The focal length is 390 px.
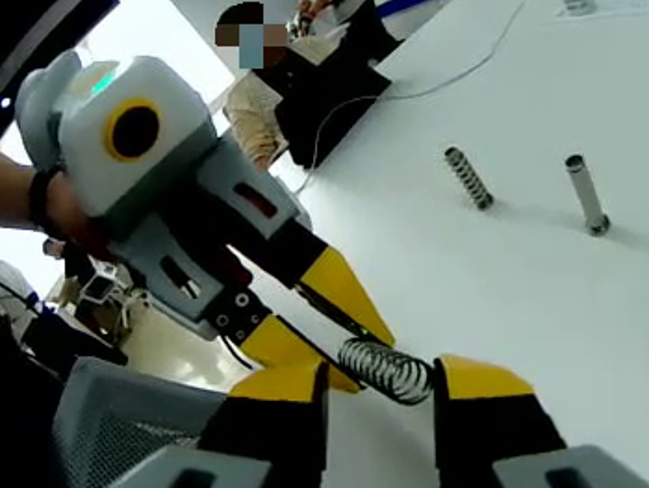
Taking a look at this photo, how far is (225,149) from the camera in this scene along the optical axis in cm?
18.9

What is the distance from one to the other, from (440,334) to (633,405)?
13.6 centimetres

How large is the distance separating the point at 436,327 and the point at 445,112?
303 mm

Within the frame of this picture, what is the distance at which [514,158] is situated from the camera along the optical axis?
0.304 m

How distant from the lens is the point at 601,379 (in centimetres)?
15.1

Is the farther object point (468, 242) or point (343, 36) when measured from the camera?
point (343, 36)

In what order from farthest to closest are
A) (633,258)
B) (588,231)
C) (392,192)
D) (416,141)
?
(416,141) > (392,192) > (588,231) > (633,258)

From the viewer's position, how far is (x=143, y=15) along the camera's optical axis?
3582 millimetres

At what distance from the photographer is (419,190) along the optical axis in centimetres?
38.0

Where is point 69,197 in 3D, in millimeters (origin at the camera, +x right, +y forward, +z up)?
(-158, 202, 20)

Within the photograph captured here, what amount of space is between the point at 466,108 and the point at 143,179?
0.382 metres

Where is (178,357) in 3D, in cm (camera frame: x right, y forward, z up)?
(-98.1, 242.2, -77.8)

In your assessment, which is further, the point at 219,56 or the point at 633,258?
the point at 219,56

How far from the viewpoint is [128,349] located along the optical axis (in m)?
3.269

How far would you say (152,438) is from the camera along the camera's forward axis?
256 mm

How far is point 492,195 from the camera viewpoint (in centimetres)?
29.7

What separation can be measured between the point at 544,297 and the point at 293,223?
154 millimetres

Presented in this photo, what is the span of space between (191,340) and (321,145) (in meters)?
2.184

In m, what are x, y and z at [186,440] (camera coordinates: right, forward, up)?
(-0.114, 0.273, -0.161)

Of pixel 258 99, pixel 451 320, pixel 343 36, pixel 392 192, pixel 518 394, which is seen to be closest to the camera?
pixel 518 394

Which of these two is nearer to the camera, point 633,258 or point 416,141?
point 633,258

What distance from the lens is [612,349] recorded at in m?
0.155

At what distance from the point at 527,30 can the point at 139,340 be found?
142.59 inches
